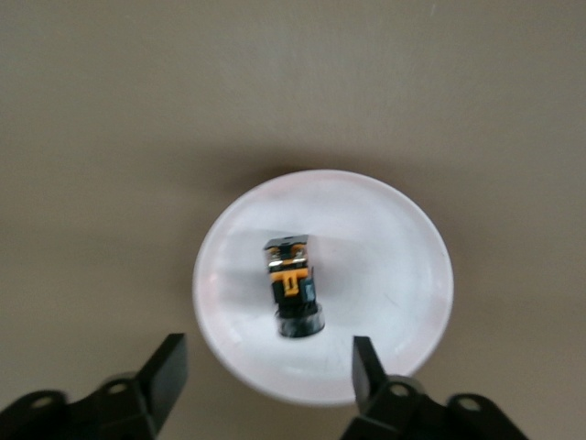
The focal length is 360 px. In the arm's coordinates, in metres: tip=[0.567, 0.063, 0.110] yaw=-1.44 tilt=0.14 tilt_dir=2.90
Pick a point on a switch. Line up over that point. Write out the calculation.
Switch: pixel (296, 288)
Spot straight below the gripper: (283, 285)
Gap right in the image: about 0.009 m
Gap up in the image: about -0.001 m
Image right, in the arm's axes = (cos(yaw), sin(yaw)) = (cos(-1.44), sin(-1.44)) = (0.130, -0.991)
Image up, in the arm's axes = (-sin(yaw), cos(yaw)) = (0.991, 0.130)
Move = gap right * image right + gap up * image up = 0.009 * (0.130, -0.991) + (-0.001) * (0.991, 0.130) = (0.000, -0.009) m
Target = tip + move = (0.567, 0.063) + (0.000, -0.009) = (0.567, 0.054) m
Distance to move = sqrt(0.000^2 + (-0.009)^2) = 0.009 m
Lined up to begin with (within 0.02 m)? 0.009 < 0.02, so yes
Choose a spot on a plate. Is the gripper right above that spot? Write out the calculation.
Plate: pixel (394, 275)
Spot straight below the gripper: (283, 285)
Gap right in the image: about 0.080 m
Gap up in the image: about -0.005 m, after correcting for the viewing angle (in raw pixels, the point is above the landing spot)
Image right, in the arm's axes = (cos(yaw), sin(yaw)) = (cos(-1.44), sin(-1.44)) = (0.130, -0.991)
Image up, in the arm's axes = (-sin(yaw), cos(yaw)) = (0.991, 0.130)
Move = gap right * image right + gap up * image up = 0.080 * (0.130, -0.991) + (-0.005) * (0.991, 0.130) = (0.005, -0.080) m
Target = tip + move = (0.567, 0.063) + (0.005, -0.080) = (0.572, -0.017) m
Distance to move = sqrt(0.005^2 + (-0.080)^2) = 0.080 m
Lined up (within 0.02 m)? 0.080 >= 0.02, so no
